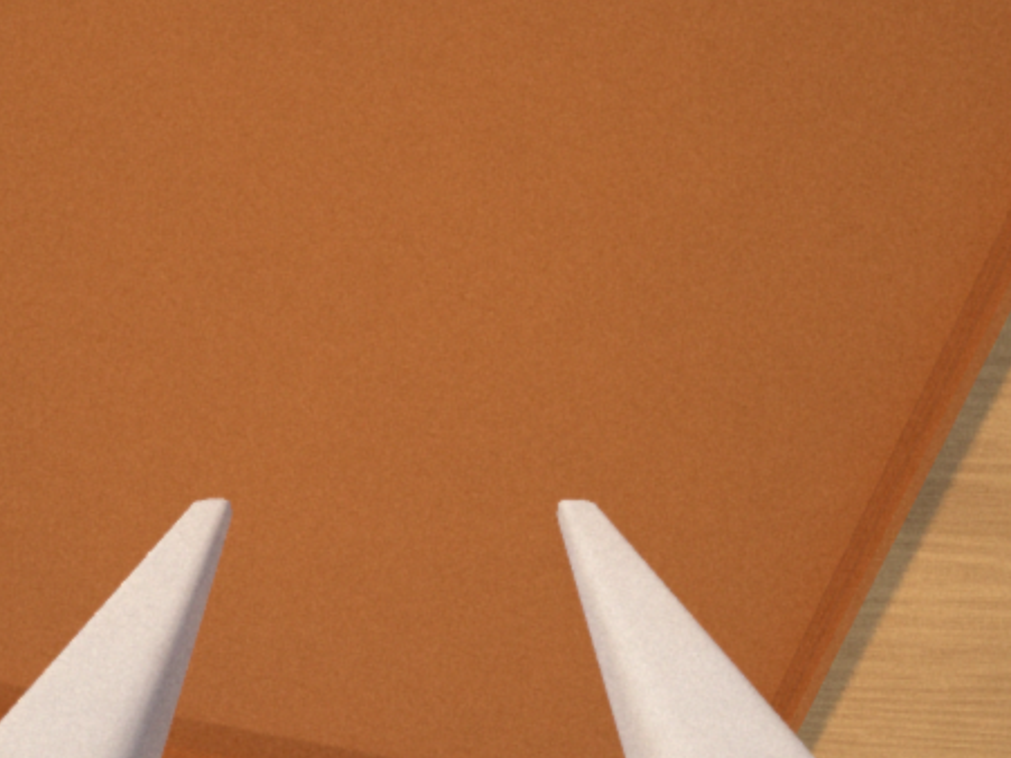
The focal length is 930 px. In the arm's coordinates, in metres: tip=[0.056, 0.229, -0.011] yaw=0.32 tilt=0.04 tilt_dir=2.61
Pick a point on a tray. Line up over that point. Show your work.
Tray: at (384, 288)
Going straight down, the gripper lands at: (404, 353)
Error right in the picture: about -0.005 m
Error up in the picture: about 0.017 m
Picture right, in the arm's axes = (cos(yaw), sin(yaw)) = (cos(0.32), sin(0.32)) = (0.949, 0.315)
Picture up, in the arm's axes = (-sin(yaw), cos(yaw)) = (-0.315, 0.949)
Move = error right * picture right + error up * picture up = -0.005 * (0.949, 0.315) + 0.017 * (-0.315, 0.949) = (-0.010, 0.015) m
Target = tip + move = (0.056, 0.229) + (-0.010, 0.015) = (0.046, 0.244) m
Distance to move = sqrt((-0.010)^2 + 0.015^2) = 0.018 m
Lined up before moving (within 0.02 m)? 0.018 < 0.02, so yes
